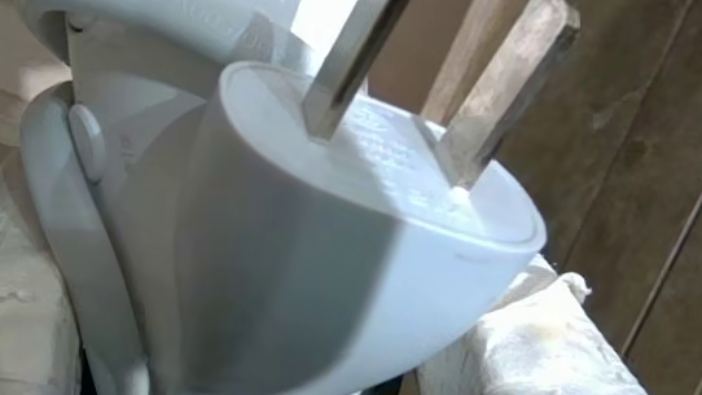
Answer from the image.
Prompt: In this photo, does the spot at pixel [692, 179] lie less than 30 cm from the point the shot was taken from?
Response: no

Prompt: Find the distance between the spot at pixel [652, 249] and the camera. Reply in plain English.
Response: The spot at pixel [652, 249] sits about 56.5 cm away.

Prompt: Let me know the depth of the spot at pixel [646, 25]. Reply in plain English.
Response: About 65.3 cm from the camera.

